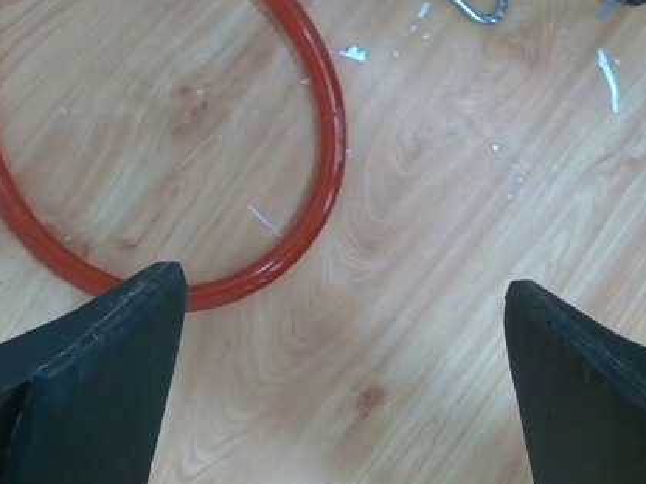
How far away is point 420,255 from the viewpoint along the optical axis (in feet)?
1.114

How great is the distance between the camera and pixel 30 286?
31.8cm

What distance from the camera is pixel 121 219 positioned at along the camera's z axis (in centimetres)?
32.0

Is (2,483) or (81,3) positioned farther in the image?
(81,3)

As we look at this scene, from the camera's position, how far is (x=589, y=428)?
0.318ft

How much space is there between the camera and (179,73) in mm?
318

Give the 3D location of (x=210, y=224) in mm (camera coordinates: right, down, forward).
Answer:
(-54, -9, 326)

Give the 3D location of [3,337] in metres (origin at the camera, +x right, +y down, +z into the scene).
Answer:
(-0.148, 0.044, 0.318)

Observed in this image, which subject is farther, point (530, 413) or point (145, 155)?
point (145, 155)

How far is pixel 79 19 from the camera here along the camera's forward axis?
1.018 ft

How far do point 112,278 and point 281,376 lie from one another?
94mm

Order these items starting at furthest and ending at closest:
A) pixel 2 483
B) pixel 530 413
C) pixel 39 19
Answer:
pixel 39 19 → pixel 530 413 → pixel 2 483

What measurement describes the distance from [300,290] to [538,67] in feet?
0.550

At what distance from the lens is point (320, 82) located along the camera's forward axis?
31.7 cm

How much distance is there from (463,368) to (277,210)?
0.412ft

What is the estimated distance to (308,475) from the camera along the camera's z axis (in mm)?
341

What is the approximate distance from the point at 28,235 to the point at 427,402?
0.685ft

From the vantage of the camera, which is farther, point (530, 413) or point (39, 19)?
point (39, 19)

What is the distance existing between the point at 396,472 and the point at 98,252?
184 millimetres

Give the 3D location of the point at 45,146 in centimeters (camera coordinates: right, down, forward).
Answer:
(-12.9, -4.5, 31.3)

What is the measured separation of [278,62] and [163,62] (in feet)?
0.179

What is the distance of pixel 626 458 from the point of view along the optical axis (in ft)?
0.278

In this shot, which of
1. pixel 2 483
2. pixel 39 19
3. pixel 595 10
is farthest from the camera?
pixel 595 10
